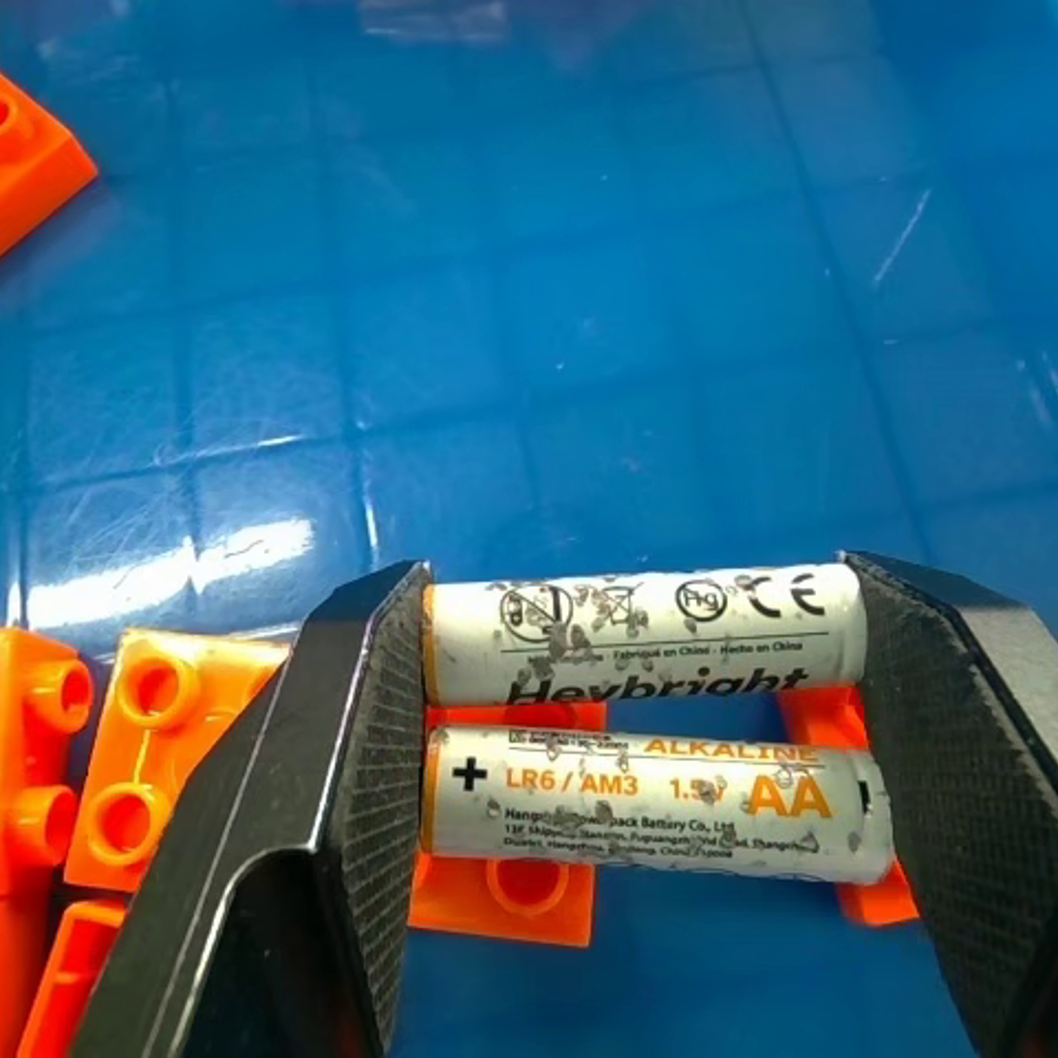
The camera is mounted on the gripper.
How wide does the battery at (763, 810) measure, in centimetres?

For the battery at (763, 810), the width is 1.4 cm.

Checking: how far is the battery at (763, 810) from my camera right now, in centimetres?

The battery at (763, 810) appears at a camera distance of 9.2 cm.

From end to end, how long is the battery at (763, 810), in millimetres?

In the real world, the longest dimension of the battery at (763, 810) is about 50 mm.

